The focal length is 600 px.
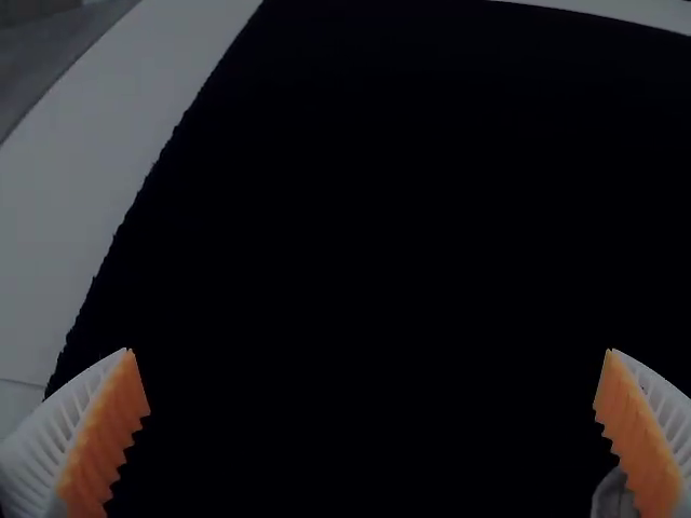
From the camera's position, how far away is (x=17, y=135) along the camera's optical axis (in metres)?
0.448

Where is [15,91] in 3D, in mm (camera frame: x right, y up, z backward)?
(-1689, 835, -2153)

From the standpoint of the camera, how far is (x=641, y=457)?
0.104 meters

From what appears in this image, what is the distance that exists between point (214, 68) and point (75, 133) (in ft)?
0.454

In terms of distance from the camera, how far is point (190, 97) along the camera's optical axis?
1.537 ft

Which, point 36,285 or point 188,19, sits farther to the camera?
point 188,19

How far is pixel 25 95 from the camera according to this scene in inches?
82.57

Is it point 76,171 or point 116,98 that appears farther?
point 116,98

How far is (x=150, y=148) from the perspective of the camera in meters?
0.413

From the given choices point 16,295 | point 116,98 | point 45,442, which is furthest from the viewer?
point 116,98

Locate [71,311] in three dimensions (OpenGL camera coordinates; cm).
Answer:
(-17.4, -2.4, -29.8)

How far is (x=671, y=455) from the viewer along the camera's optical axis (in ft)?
0.306

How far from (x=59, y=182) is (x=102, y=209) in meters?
0.066

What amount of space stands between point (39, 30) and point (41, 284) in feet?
11.280

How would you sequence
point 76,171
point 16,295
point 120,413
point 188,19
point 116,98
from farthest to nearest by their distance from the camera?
point 188,19 > point 116,98 > point 76,171 > point 16,295 > point 120,413

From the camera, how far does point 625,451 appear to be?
11.4 cm

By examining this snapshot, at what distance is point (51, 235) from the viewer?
34.4cm

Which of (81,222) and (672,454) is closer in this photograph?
(672,454)

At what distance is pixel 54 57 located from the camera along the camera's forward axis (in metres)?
2.382

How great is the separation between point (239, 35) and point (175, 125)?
0.531ft

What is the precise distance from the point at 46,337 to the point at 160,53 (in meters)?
0.376

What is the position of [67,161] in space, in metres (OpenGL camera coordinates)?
(-0.247, 0.086, -0.407)
